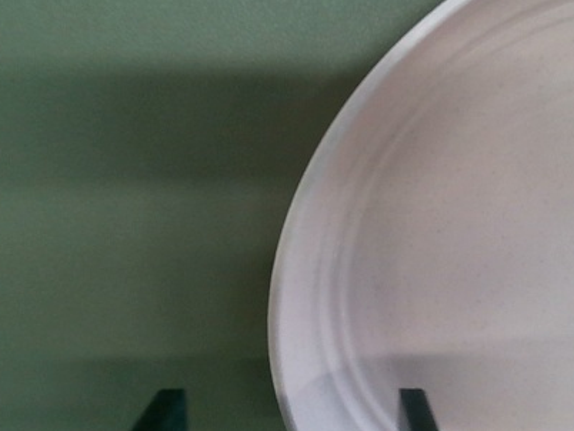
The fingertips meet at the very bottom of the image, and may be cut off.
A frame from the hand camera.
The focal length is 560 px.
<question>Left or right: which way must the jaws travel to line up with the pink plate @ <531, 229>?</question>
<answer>Right, that's it.</answer>
